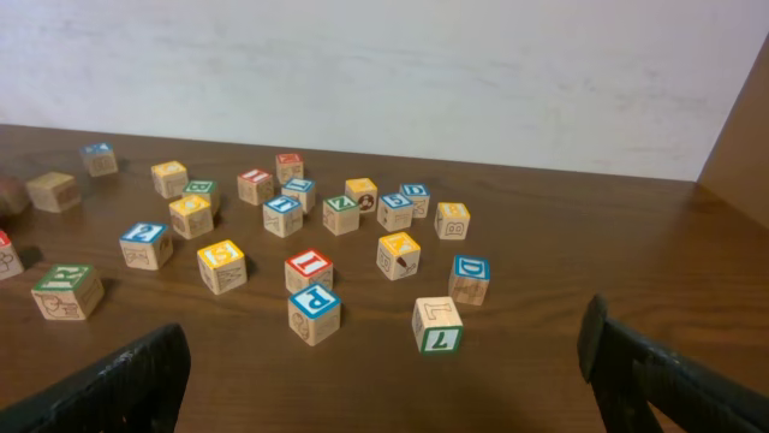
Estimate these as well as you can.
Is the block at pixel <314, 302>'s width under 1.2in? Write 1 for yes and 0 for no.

0

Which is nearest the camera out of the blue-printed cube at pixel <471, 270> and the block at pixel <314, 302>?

the block

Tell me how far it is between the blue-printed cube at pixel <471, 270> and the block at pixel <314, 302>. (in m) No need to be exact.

approximately 0.14m

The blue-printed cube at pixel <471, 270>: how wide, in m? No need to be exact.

approximately 0.03m

